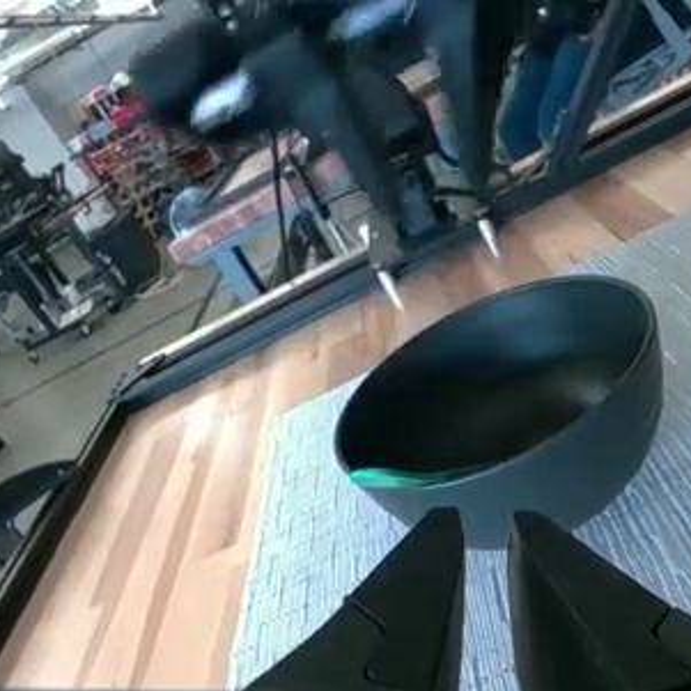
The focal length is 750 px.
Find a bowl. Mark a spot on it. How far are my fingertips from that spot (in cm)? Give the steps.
Where the fingertips would meet: at (497, 550), depth: about 11.0 cm
Bowl: at (497, 425), depth: about 38.3 cm
Forward = object depth - fingertip depth = 38.3 - 11.0 = 27.3 cm
Right of the fingertips: about 2.5 cm
Down from the fingertips: about -1.6 cm
Straight-line distance = sqrt(forward^2 + right^2 + down^2) = sqrt(27.3^2 + 2.5^2 + (-1.6)^2) = 27.5 cm
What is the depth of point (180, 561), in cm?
48.4
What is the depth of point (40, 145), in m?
4.384
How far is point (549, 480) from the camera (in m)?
0.276
